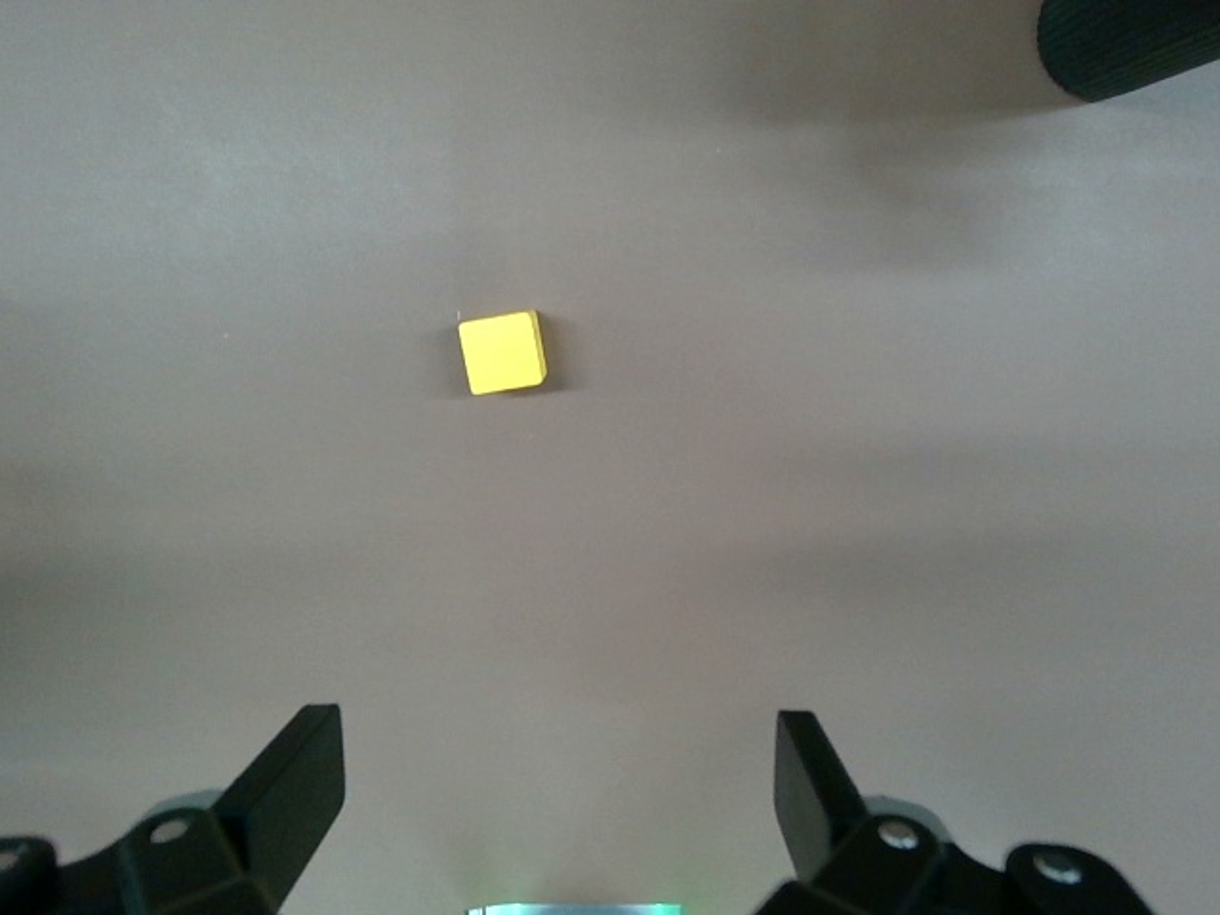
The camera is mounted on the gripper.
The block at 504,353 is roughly 56 millimeters across.
